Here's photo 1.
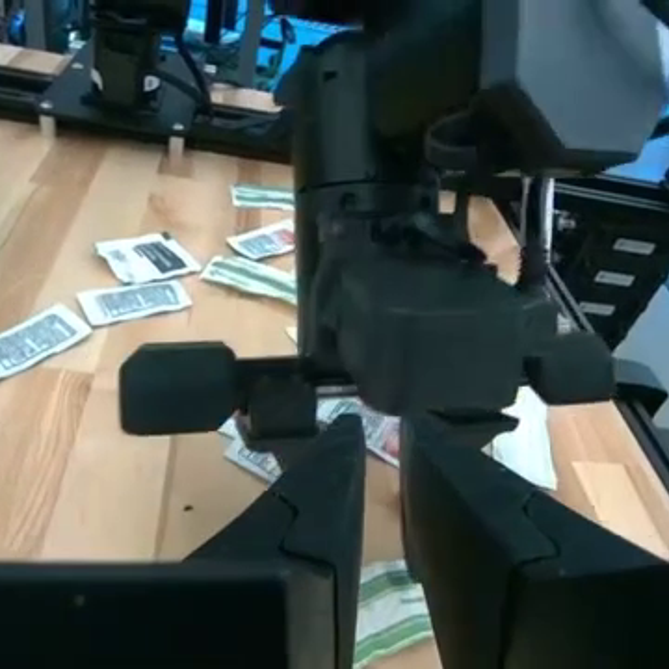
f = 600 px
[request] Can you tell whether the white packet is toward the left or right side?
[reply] Left.
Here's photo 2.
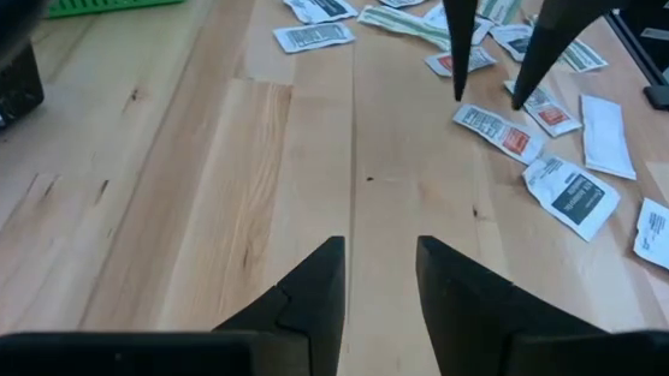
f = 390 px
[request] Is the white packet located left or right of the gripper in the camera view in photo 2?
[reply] Right.
